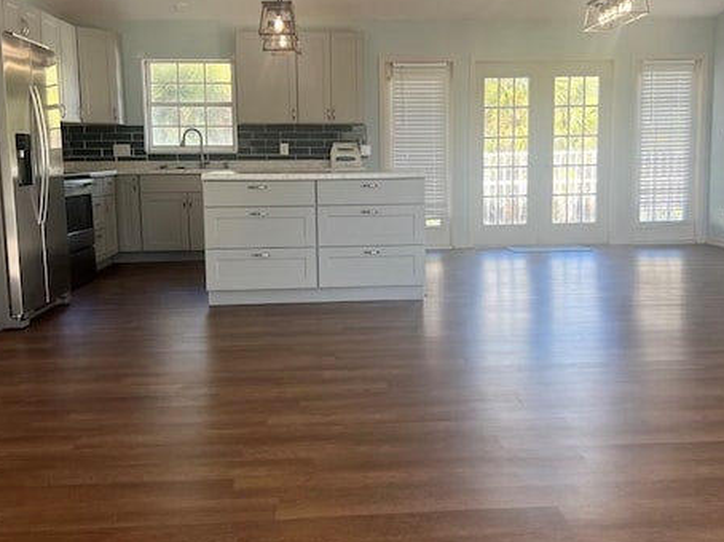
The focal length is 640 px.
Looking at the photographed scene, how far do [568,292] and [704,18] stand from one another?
4.31 metres

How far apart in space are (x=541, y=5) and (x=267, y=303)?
4.43m

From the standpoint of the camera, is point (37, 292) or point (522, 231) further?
point (522, 231)

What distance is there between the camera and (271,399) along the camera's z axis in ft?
9.00

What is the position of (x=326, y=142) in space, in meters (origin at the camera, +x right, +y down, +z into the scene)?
(-0.39, -1.40, 6.90)

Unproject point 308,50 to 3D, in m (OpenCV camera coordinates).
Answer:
(-0.55, -2.28, 6.47)

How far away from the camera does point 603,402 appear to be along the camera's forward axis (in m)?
2.63

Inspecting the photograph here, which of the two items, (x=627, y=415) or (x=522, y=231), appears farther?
(x=522, y=231)

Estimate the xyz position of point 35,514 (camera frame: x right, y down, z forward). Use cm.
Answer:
(-94, 70, 188)

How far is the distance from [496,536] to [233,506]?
755mm

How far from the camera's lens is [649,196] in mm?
7201

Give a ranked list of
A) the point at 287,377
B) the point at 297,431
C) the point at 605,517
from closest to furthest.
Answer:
the point at 605,517 → the point at 297,431 → the point at 287,377

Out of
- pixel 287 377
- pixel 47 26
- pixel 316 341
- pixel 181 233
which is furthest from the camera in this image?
pixel 181 233

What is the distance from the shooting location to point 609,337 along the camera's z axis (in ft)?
11.6

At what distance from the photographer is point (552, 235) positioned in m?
7.21

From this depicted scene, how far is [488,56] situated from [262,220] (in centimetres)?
377

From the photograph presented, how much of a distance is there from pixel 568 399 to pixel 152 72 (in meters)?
5.83

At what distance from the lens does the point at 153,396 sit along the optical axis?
281 centimetres

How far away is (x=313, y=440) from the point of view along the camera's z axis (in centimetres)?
233

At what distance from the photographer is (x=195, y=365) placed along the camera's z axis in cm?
322

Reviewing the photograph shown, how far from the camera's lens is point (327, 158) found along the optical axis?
689 centimetres

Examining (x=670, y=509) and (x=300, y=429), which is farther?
(x=300, y=429)

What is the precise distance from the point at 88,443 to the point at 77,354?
4.19ft
